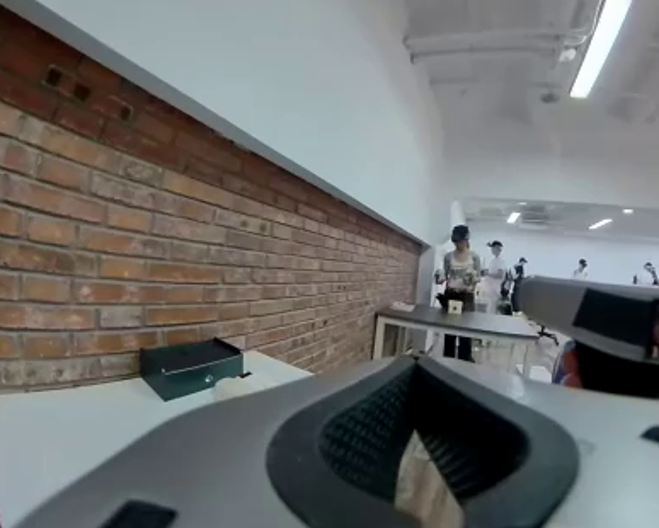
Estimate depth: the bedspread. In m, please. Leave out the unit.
not in frame
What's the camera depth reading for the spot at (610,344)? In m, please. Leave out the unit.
0.07
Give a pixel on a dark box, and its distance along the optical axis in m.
(191,368), 0.64 m
